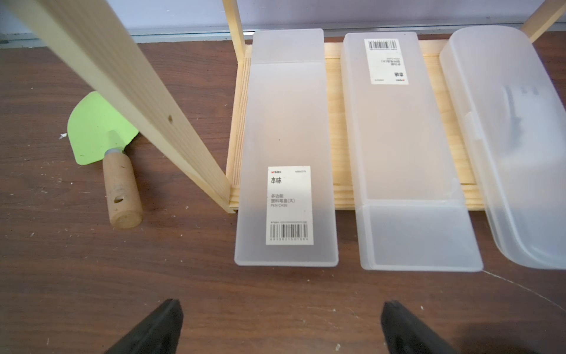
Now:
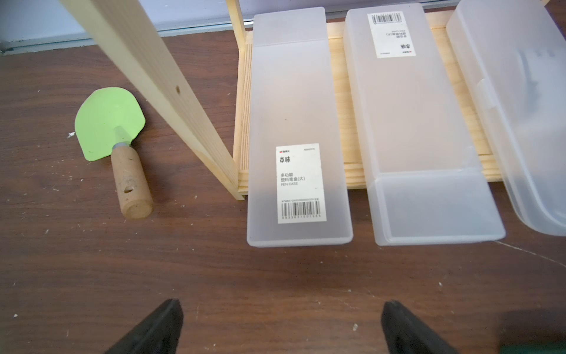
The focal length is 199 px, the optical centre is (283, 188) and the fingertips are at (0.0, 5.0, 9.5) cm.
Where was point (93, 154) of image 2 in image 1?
[84, 158]
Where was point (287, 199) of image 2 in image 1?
[276, 220]
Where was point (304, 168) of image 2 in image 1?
[295, 190]
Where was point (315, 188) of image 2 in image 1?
[304, 211]
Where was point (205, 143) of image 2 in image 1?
[196, 165]
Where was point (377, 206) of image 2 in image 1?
[363, 231]
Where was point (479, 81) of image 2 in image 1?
[467, 113]
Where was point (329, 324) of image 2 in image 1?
[312, 343]
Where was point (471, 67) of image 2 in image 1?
[460, 99]
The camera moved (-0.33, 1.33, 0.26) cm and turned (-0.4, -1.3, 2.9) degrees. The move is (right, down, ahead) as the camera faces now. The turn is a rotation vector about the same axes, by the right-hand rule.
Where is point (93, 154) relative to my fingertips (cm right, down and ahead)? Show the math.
Same point in image 1: (84, 158)
Lens distortion: small
Corrected for the turn = (84, 158) rotated by (0.4, 1.3, -2.9) degrees = (91, 167)
Disparity in y = 167 − 154 = 13 px
Pixels from centre = 167 − 188 = -21 px
Depth = (focal length × move down − pixels from centre × move ahead) ÷ disparity = (199 × 1.33 − (-21) × 0.26) ÷ 13 = (264.67 − (-5.46)) ÷ 13 = 270.13 ÷ 13 = 20.8 cm
Right of the camera = (x − centre x) × depth ÷ focal length = (93 − 283) × 20.8 ÷ 199 = -19.9 cm
Down from the camera = (y − centre y) × depth ÷ focal length = (154 − 188) × 20.8 ÷ 199 = -3.6 cm
From the fingertips = (right, down, depth) − fingertips = (-19.9, -3.6, 20.8) − (0.0, 5.0, 9.5) = (-19.9, -8.6, 11.3) cm
Between the fingers? no
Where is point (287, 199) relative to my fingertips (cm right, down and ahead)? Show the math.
Same point in image 1: (276, 220)
Lens distortion: small
Corrected for the turn = (276, 220) rotated by (0.4, 1.3, -2.9) degrees = (282, 219)
Disparity in y = 219 − 199 = 20 px
Pixels from centre = 219 − 188 = 31 px
Depth = (focal length × move down − pixels from centre × move ahead) ÷ disparity = (199 × 1.33 − 31 × 0.26) ÷ 20 = (264.67 − 8.06) ÷ 20 = 256.61 ÷ 20 = 12.8 cm
Right of the camera = (x − centre x) × depth ÷ focal length = (287 − 283) × 12.8 ÷ 199 = 0.3 cm
Down from the camera = (y − centre y) × depth ÷ focal length = (199 − 188) × 12.8 ÷ 199 = 0.7 cm
From the fingertips = (right, down, depth) − fingertips = (0.3, 0.7, 12.8) − (0.0, 5.0, 9.5) = (0.3, -4.3, 3.3) cm
Between the fingers? no
